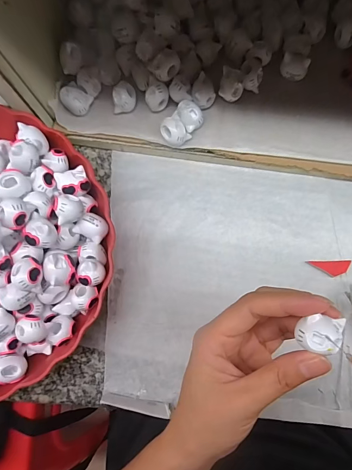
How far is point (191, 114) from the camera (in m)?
0.28
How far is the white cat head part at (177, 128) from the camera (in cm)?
29.3
